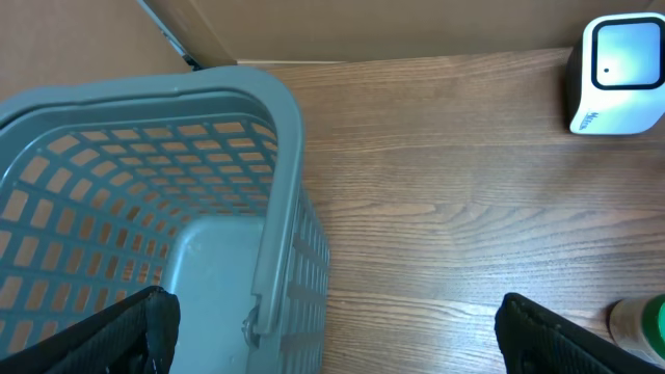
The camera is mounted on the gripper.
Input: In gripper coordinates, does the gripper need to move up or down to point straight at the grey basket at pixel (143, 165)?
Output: Shift down.
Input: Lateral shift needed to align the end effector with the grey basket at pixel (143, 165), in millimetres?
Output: From here, 203 mm to the left.
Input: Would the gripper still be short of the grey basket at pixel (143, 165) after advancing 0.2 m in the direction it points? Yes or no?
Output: Yes
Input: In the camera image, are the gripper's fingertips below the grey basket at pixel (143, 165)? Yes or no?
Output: Yes.
